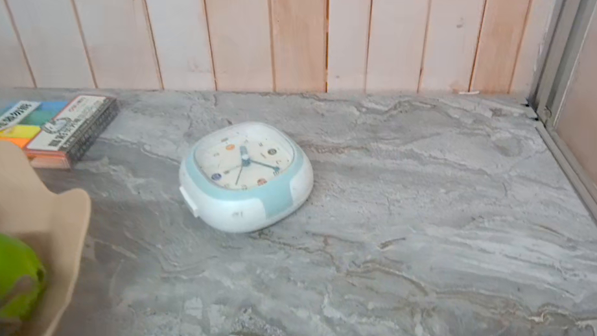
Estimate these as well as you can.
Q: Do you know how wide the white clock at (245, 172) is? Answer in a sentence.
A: From the image, the width of the white clock at (245, 172) is estimated at 9.5 centimeters.
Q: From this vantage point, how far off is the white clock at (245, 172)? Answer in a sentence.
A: From the viewpoint of this photo, the white clock at (245, 172) is 34.8 centimeters away.
